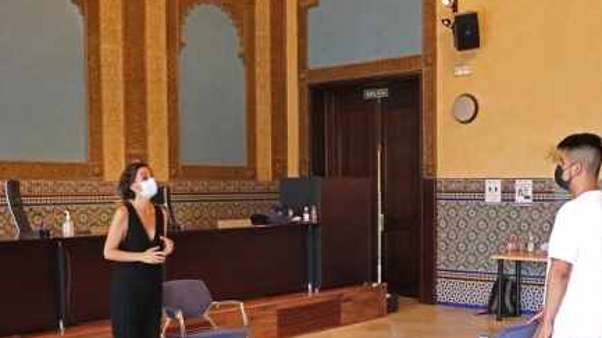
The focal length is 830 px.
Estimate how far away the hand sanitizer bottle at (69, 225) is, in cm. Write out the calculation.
Endpoints: (68, 210), (68, 236)
Actual size ≈ 19.6 cm
Size in pixels = 236 − 210 = 26 px
Depth = focal length × actual size / size in pixels = 830 × 19.6 / 26 = 625.7 cm
